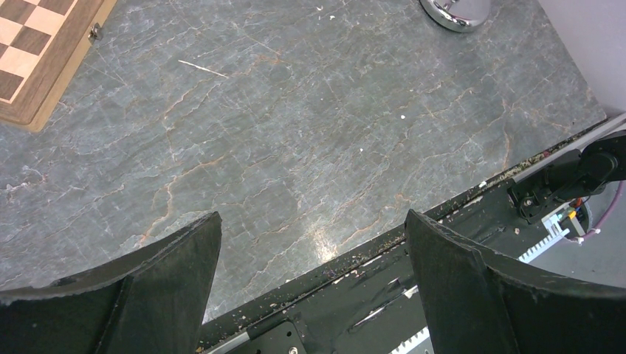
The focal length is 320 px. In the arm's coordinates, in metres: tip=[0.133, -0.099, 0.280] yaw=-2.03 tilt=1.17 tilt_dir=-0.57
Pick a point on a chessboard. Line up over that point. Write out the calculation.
Chessboard: pixel (46, 26)
Spot straight below the gripper: (260, 249)
Offset right in the picture ≈ -0.265 m
Offset up in the picture ≈ 0.256 m
Picture right, in the arm's axes = (cos(yaw), sin(yaw)) = (cos(-2.03), sin(-2.03)) = (-0.443, -0.896)
Picture up, in the arm's axes = (-sin(yaw), cos(yaw)) = (0.896, -0.443)
Move = offset right * picture right + offset up * picture up = -0.265 * (-0.443, -0.896) + 0.256 * (0.896, -0.443) = (0.347, 0.124) m
New position = tip + move = (0.133, -0.099) + (0.347, 0.124) = (0.480, 0.025) m
Distance to move = sqrt(0.347^2 + 0.124^2) = 0.368 m
Lined up before the move (within 0.02 m)? 0.368 >= 0.02, so no
